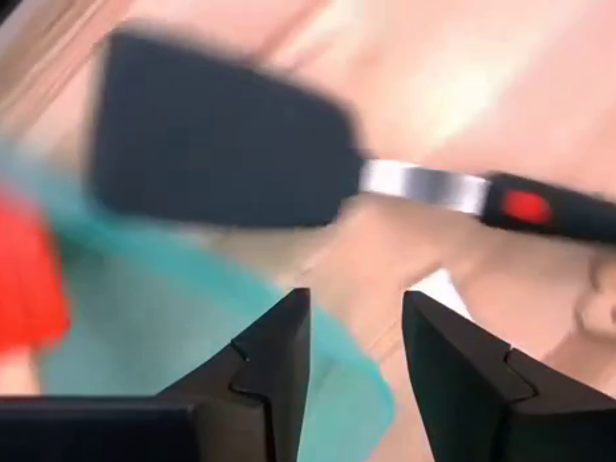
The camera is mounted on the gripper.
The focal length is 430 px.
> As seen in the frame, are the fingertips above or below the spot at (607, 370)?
The fingertips appear above the spot at (607, 370) in the frame.
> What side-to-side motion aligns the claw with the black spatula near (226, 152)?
The side offset from the fingertips to the black spatula near (226, 152) works out to 4.9 cm left.
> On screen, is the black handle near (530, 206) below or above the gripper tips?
The black handle near (530, 206) appears above the gripper tips in the 2D image.
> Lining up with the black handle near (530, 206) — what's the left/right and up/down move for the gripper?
The horizontal and vertical correction to target the black handle is 8.5 cm right and 0.5 cm up.
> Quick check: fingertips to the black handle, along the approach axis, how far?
Counting only the direction the gripper points, the black handle is ahead of the jaw tips by 9.2 cm.
